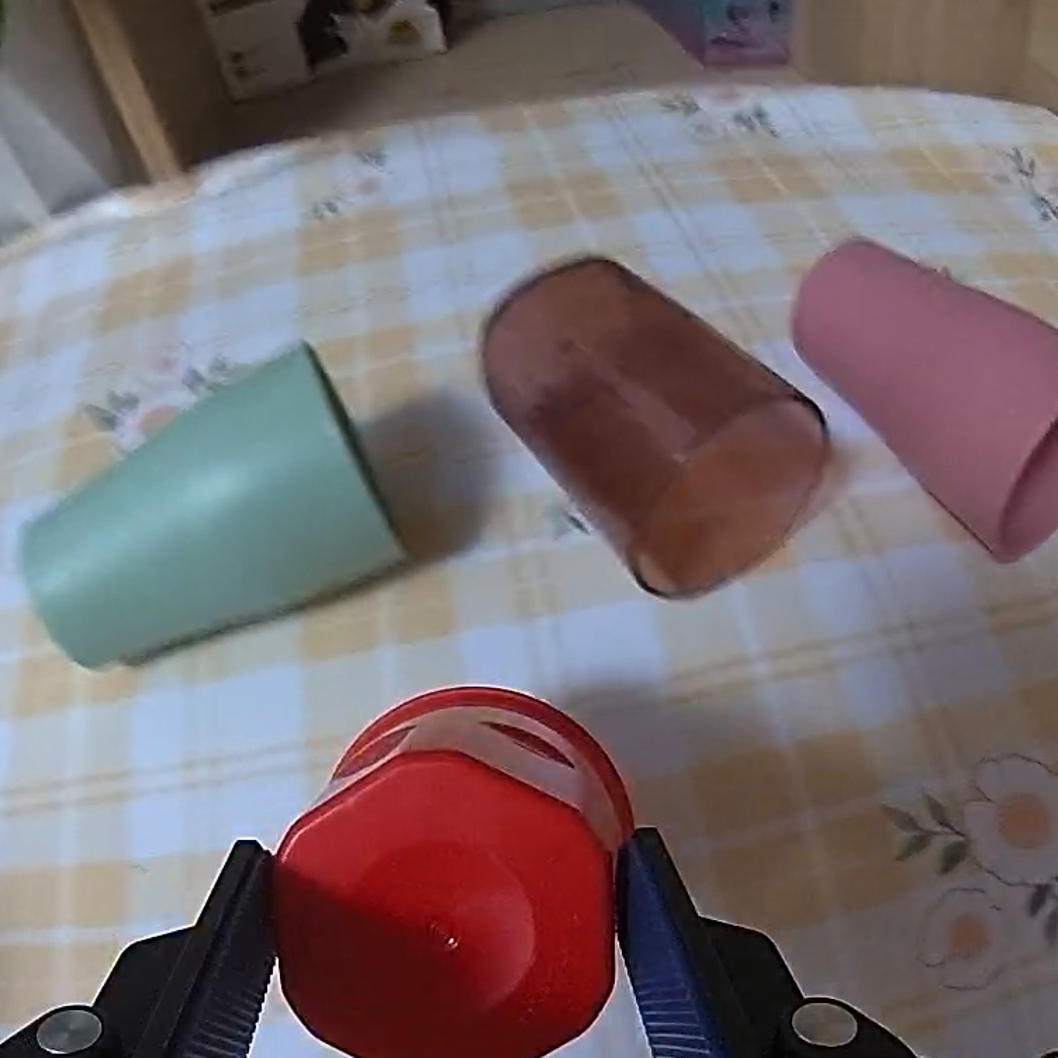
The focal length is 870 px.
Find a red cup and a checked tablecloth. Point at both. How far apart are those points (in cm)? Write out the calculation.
Red cup: at (448, 918), depth ≈ 10.8 cm
Checked tablecloth: at (737, 705), depth ≈ 23.4 cm
Difference across the image ≈ 8.4 cm
Depth difference = 23.4 − 10.8 = 12.6 cm
Total distance = √(difference across the image² + depth difference²) = √(8.4² + 12.6²) = 15.1 cm
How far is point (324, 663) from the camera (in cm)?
26.5
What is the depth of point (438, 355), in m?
0.328
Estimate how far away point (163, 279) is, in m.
0.401
